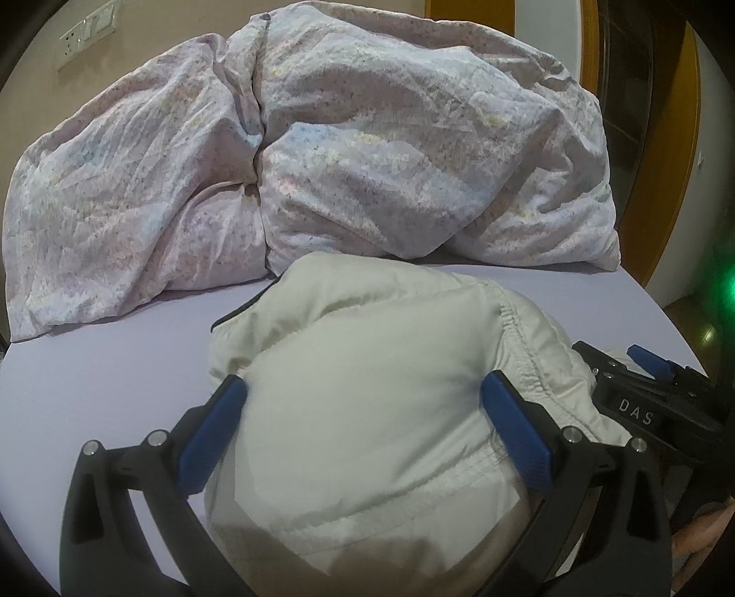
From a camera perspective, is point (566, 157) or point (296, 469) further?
point (566, 157)

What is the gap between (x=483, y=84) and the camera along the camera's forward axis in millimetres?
225

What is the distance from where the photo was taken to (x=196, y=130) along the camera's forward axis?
0.22 metres

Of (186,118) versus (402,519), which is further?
(186,118)

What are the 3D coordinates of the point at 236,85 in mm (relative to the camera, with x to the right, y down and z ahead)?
(-147, -246, 223)

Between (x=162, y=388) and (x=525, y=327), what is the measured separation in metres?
0.26

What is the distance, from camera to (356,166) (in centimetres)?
25.8

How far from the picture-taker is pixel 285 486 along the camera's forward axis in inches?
3.37

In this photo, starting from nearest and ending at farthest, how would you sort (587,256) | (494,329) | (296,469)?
(296,469)
(494,329)
(587,256)

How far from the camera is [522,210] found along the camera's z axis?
0.982ft

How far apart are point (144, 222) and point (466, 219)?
1.182 feet

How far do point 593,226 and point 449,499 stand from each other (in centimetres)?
43.3

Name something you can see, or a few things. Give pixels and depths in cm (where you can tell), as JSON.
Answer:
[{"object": "lavender bed sheet", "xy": [91, 367]}, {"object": "crumpled floral duvet", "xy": [322, 160], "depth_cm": 25.2}]

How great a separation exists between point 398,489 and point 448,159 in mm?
295

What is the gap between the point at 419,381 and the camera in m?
0.10

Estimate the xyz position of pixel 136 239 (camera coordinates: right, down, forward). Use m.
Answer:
(-0.253, -0.069, 0.228)

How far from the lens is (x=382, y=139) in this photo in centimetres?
26.2

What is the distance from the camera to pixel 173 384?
18.4cm
